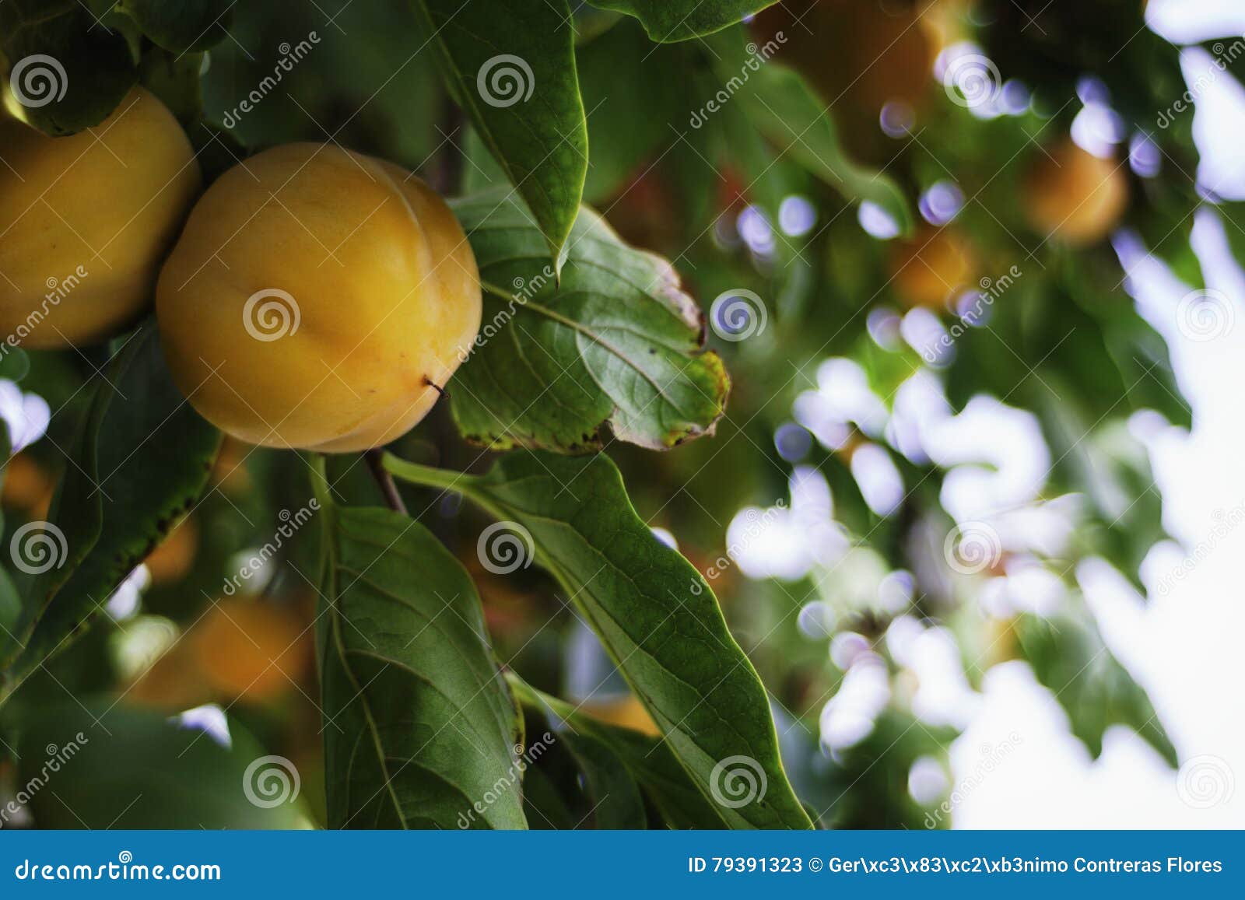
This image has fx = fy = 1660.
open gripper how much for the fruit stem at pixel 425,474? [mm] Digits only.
5
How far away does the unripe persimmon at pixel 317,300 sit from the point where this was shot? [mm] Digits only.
321
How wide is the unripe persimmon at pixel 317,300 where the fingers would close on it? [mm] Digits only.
63
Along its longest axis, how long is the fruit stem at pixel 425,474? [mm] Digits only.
22
